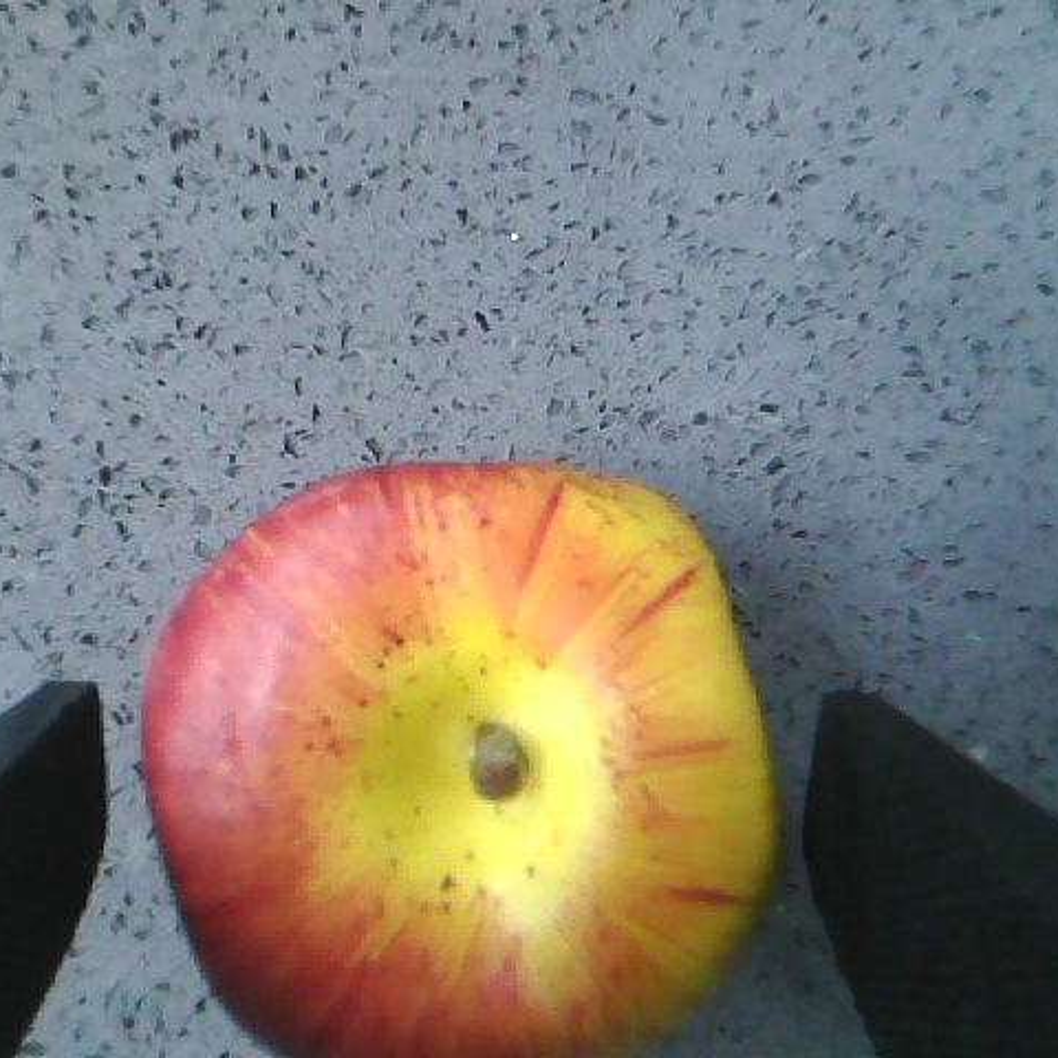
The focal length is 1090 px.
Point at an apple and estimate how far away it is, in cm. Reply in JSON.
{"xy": [459, 796], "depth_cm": 10.2}
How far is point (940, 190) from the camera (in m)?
0.173
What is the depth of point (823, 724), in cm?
11.5
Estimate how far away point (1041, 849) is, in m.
0.083
